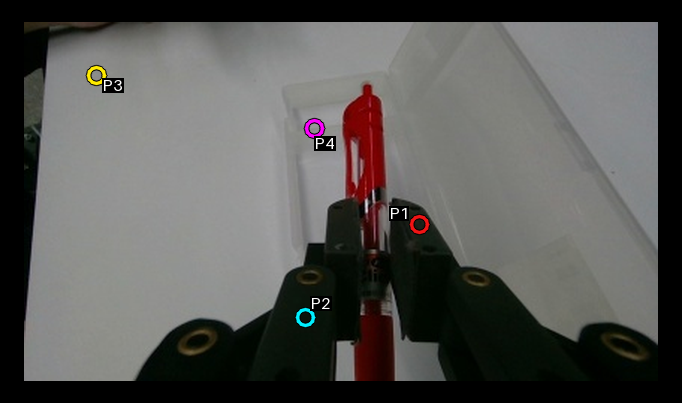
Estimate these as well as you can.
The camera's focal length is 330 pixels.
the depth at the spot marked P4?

22.6 cm.

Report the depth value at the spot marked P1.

8.5 cm.

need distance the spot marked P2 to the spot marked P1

4.1 cm.

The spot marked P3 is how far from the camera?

27.5 cm.

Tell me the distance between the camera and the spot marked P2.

5.8 cm.

